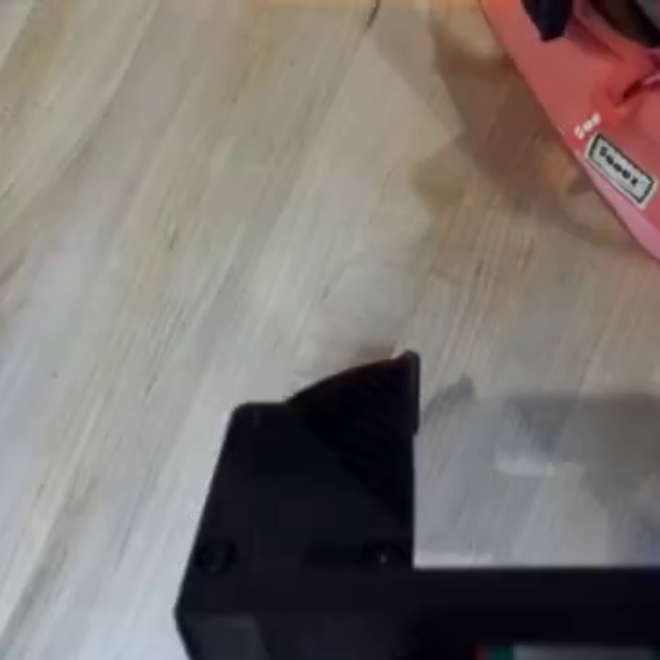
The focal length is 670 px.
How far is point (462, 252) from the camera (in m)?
0.341
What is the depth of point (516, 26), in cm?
30.4
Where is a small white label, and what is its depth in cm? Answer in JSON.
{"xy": [618, 167], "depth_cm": 28.2}
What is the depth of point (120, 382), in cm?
37.0
